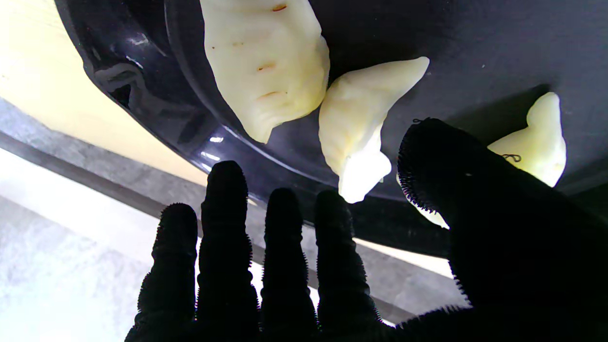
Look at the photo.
(1) What's the camera's distance to pixel (344, 72), in inches? Format: JSON
Solution: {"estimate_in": 3.9}
(2) Pixel (272, 37) — depth, in inches? Format: JSON
Solution: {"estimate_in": 3.0}
(3) What's the depth to pixel (313, 177), in inches? Format: JSON
Solution: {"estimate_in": 8.1}
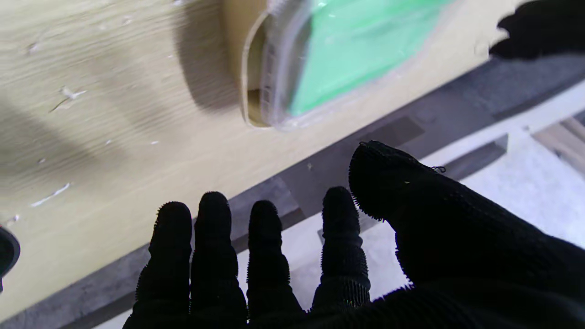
(4) What's the camera's distance to pixel (521, 161), in inches? Format: JSON
Solution: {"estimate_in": 18.0}
(5) Pixel (515, 171) — depth, in inches? Format: JSON
Solution: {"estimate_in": 17.5}
(6) What's the depth to pixel (295, 140), in inches? Format: JSON
Solution: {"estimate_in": 15.0}
